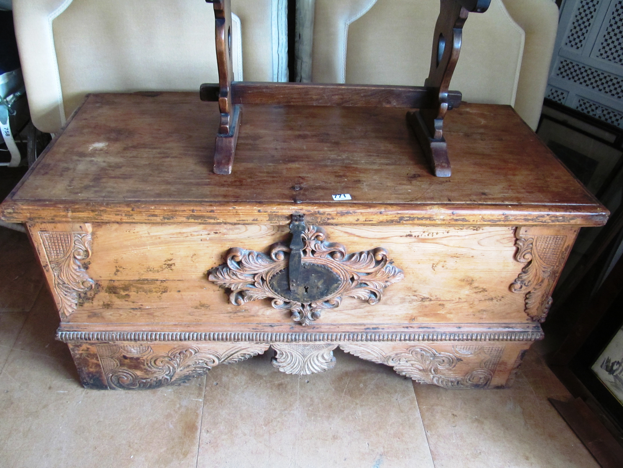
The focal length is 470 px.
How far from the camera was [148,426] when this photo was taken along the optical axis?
4.00 feet

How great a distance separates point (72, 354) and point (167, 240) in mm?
446

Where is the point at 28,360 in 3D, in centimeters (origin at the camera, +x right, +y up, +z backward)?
(-82, -36, -137)

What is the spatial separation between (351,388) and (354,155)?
66cm

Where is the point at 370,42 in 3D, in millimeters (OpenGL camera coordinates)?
(179, 574, -1426)

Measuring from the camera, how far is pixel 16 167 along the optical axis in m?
2.00

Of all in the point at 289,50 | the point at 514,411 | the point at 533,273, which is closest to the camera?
the point at 533,273

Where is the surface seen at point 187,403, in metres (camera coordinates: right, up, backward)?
(-0.34, -0.46, -1.28)

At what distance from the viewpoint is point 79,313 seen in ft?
3.69

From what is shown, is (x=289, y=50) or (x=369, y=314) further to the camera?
(x=289, y=50)

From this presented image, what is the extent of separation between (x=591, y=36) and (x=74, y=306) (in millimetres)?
1709

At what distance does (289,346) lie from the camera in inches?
47.6

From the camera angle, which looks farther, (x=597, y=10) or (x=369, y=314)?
(x=597, y=10)

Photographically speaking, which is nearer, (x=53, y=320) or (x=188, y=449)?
(x=188, y=449)

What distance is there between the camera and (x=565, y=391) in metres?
1.37

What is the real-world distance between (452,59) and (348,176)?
0.33 meters

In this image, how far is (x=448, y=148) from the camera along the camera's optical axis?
3.89 ft

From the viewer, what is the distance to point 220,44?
3.21 feet

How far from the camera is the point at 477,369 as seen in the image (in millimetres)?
1276

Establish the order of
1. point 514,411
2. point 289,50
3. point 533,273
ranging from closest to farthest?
point 533,273 → point 514,411 → point 289,50

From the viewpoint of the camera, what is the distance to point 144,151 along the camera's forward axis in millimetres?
1114

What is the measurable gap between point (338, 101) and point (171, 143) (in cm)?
42

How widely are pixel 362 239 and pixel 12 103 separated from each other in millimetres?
1221
